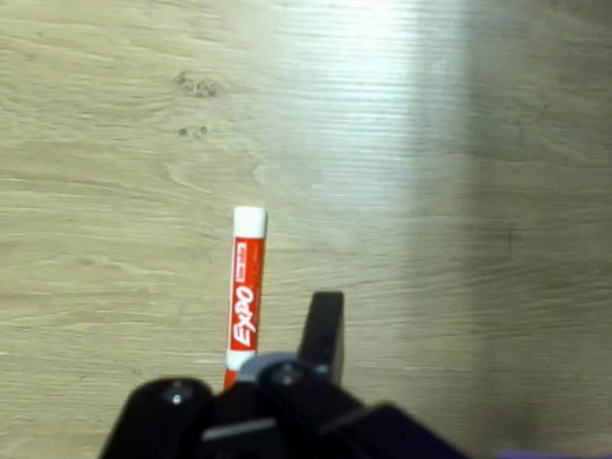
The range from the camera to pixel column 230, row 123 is 14.9 inches.
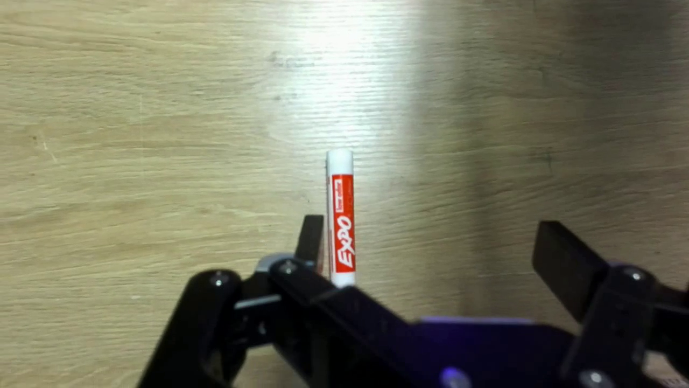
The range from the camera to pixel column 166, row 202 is 10.9 inches.
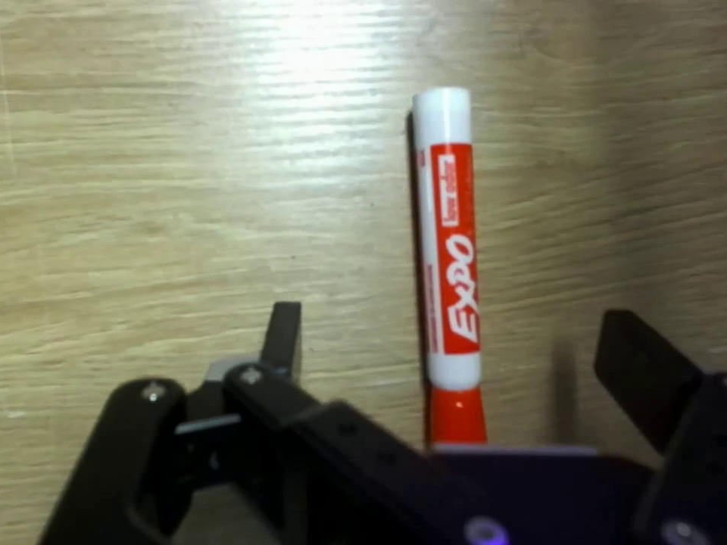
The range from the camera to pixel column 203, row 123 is 7.2 inches.
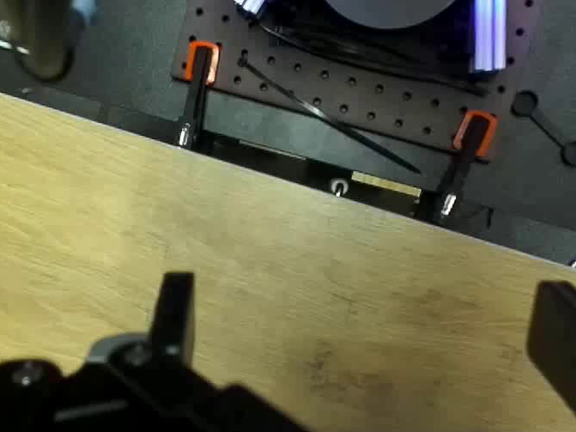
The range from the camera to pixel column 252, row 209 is 19.4 inches.
